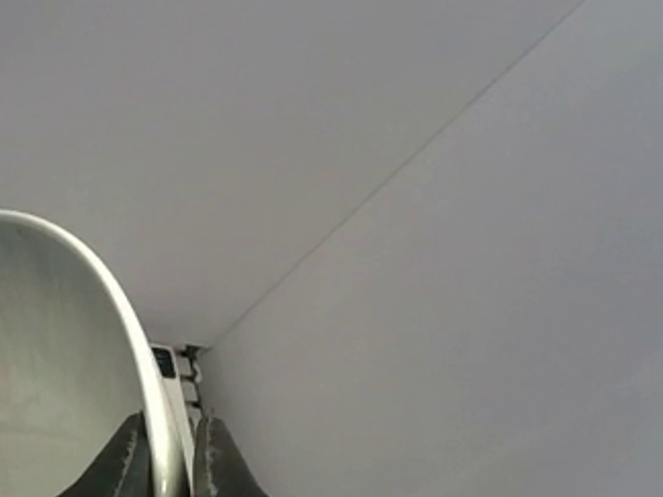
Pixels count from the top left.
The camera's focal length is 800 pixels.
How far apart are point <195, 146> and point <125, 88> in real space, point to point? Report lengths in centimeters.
~7.5cm
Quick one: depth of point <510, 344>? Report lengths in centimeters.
56.9cm, roughly.
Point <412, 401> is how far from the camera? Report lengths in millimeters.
Close to 615mm.
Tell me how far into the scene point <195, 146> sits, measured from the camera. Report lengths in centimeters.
Approximately 59.1cm.
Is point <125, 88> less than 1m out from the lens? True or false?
True
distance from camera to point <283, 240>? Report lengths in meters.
Maybe 0.707m.
